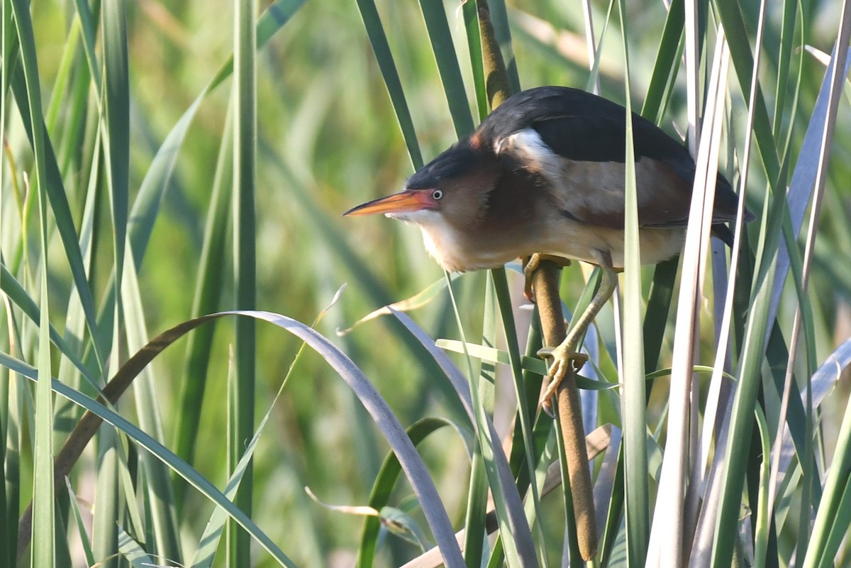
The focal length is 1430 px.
[request] Which is closer to the camera if you compare the brown stem at <567, 409> and the bird? Tell me briefly.
[reply] Pretty sure it's the brown stem.
[request] What's the length of the vector from the bird at <554, 195> to the brown stem at <567, 409>? No need to be exact. Tell me briefly.
[reply] Somewhere around 24 centimeters.
[request] Guess how far the surface at <671, 219> is from the lens. No need to be exact. Tell me briefly.
[reply] Its depth is about 102 centimeters.
[request] For this image, determine the depth of the surface at <556, 150>. No need to be exact. Tell me briefly.
[reply] 99 centimeters or so.
